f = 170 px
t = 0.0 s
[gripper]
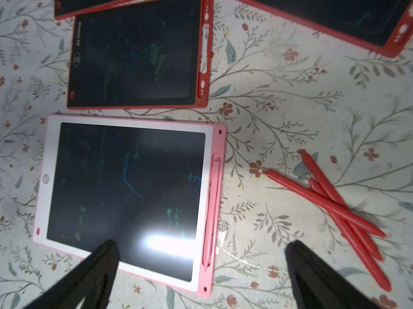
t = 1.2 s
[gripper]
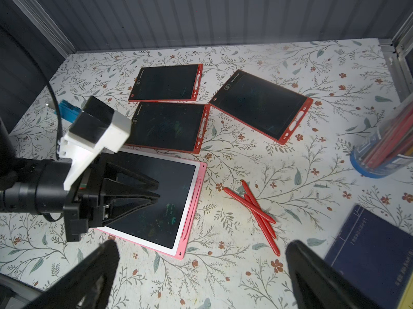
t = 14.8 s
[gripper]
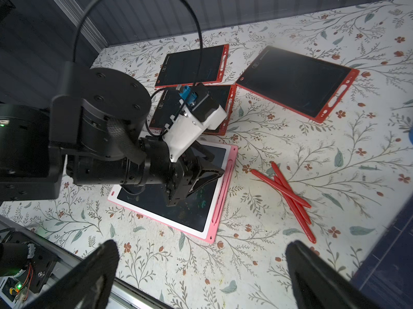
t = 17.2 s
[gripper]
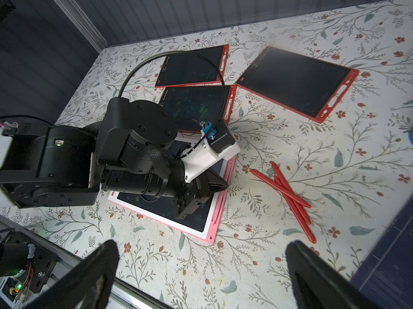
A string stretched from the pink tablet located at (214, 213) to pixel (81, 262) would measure 27.3 centimetres.
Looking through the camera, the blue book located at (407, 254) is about 22.9 centimetres away.
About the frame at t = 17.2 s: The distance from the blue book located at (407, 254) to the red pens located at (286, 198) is 15.1 centimetres.
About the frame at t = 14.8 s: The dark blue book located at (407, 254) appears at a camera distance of 22.9 centimetres.
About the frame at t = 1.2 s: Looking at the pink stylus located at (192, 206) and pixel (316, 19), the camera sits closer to the pink stylus located at (192, 206).
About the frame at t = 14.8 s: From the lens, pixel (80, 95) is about 12.9 centimetres away.
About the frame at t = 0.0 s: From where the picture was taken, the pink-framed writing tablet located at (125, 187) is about 23.1 centimetres away.
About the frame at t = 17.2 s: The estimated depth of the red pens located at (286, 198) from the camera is 30.3 centimetres.
